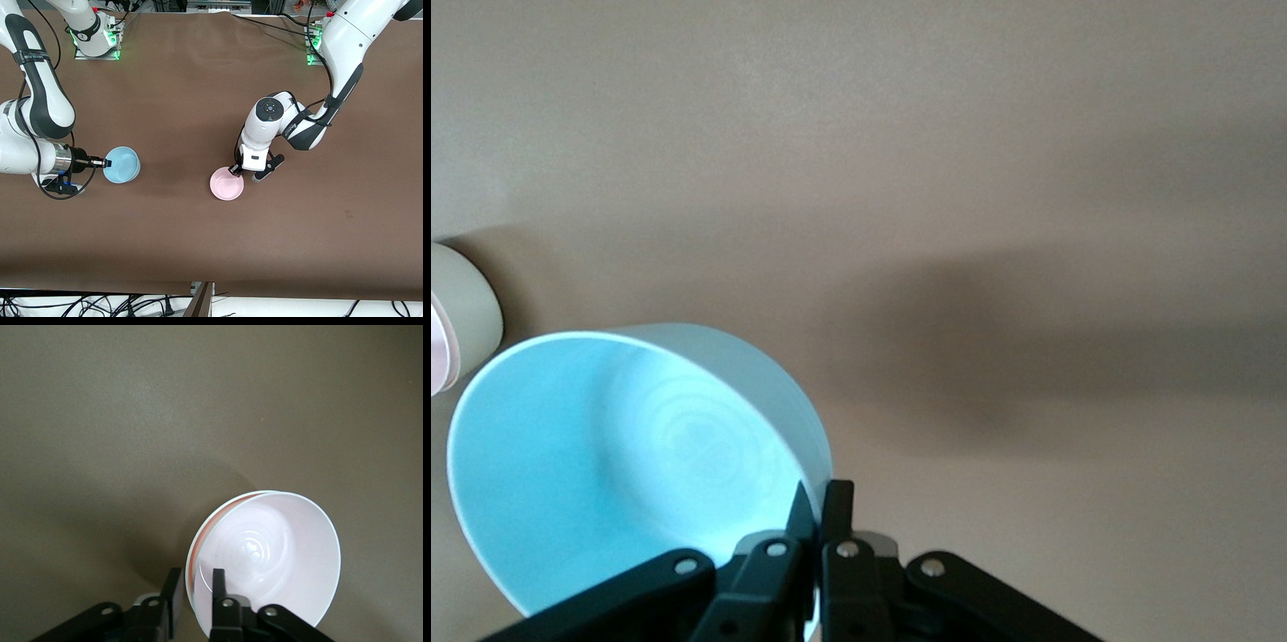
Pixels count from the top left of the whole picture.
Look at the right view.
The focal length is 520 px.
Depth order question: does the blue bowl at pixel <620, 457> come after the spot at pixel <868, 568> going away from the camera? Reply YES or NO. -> YES
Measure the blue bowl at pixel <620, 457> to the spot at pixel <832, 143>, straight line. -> about 18.0 cm
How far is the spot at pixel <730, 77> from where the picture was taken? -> about 27.3 cm
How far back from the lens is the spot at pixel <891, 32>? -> about 24.0 cm
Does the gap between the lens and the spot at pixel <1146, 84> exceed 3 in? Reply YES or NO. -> YES
